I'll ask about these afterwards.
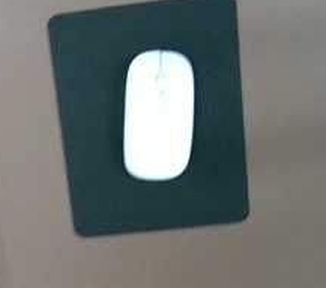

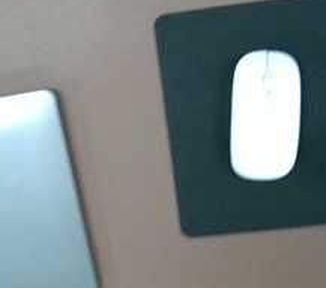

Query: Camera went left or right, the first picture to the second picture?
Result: left
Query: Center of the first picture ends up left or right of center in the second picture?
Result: right
